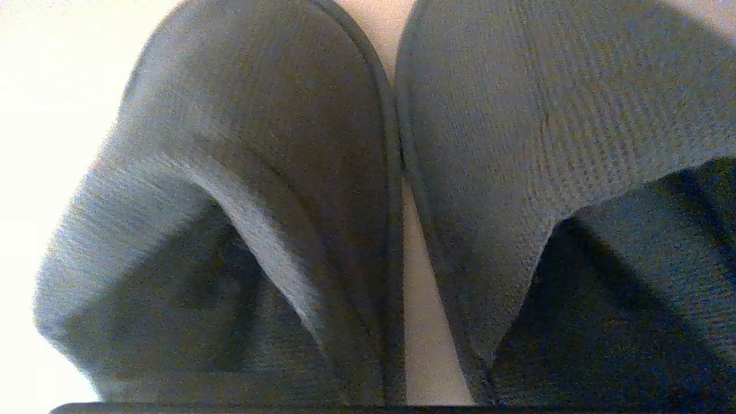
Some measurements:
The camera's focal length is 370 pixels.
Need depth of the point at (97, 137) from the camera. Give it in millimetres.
Roughly 157mm.
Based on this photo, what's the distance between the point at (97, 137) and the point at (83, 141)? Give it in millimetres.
Best guess: 6mm.
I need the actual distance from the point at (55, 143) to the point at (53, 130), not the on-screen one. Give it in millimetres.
Just about 7mm.
